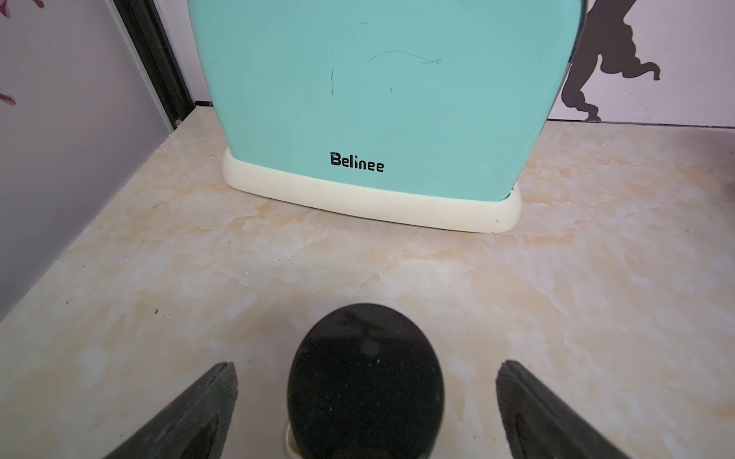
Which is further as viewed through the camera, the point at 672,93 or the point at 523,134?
the point at 672,93

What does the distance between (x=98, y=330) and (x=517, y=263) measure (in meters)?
0.303

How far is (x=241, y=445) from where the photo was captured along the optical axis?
0.146 m

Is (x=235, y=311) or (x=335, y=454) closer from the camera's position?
(x=335, y=454)

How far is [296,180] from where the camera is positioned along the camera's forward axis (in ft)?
0.763

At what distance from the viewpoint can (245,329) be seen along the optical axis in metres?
0.184

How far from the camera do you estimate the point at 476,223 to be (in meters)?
0.227

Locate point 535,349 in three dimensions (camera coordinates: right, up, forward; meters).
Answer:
(0.111, -0.074, 0.188)

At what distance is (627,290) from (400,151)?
0.207 meters

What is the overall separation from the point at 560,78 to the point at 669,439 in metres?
0.198

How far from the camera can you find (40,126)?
0.800 ft

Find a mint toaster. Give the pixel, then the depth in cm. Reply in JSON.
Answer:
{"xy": [371, 90], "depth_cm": 17.3}

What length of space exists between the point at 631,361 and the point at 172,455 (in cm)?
25.2

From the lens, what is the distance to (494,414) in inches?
6.39

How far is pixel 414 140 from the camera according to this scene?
190mm

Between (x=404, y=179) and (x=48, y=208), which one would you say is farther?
(x=48, y=208)

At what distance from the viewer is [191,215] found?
0.802 ft

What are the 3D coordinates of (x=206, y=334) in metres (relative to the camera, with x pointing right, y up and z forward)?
(-0.104, -0.063, 0.180)
